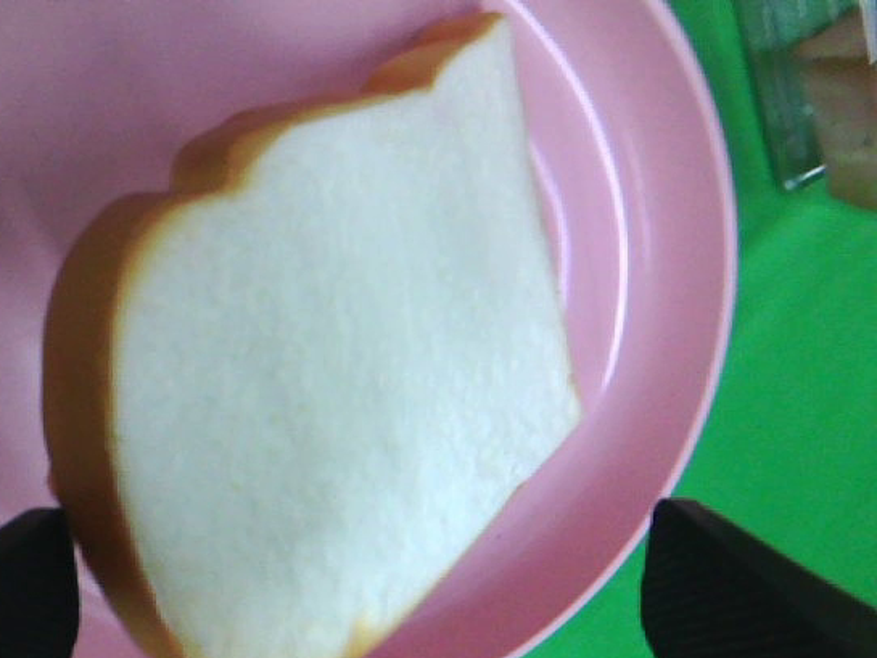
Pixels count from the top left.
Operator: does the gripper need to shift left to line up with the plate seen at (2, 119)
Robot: yes
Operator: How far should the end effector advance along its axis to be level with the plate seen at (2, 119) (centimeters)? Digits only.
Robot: 5.6
